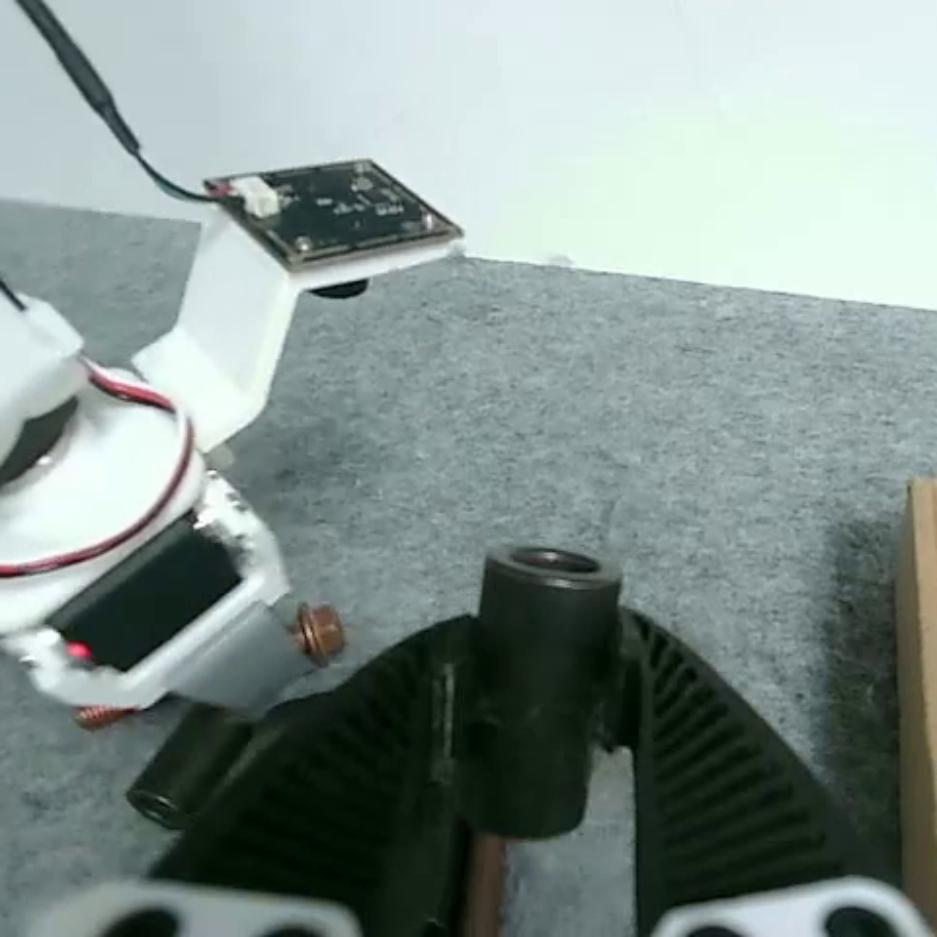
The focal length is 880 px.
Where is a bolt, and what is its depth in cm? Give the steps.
Pixel: (319, 629)
Endpoints: (310, 605), (328, 660)
Size in the image = sqrt((328 - 310)^2 + (660 - 605)^2) = 58 px
Actual size: about 1.7 cm
Distance from the camera = focal length * actual size / size in the image = 880 * 1.7 / 58 = 25.8 cm
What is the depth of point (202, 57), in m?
0.460
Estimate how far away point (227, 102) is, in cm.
47.2
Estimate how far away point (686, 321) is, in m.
0.419
